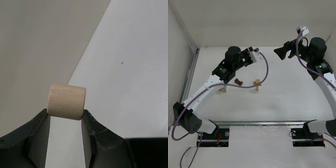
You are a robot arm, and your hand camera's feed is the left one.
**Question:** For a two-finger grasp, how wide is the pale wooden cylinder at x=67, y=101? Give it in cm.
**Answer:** About 2.9 cm, judging by the image.

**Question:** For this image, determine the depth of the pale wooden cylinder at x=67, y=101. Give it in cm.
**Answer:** Looks like 12.0 cm.

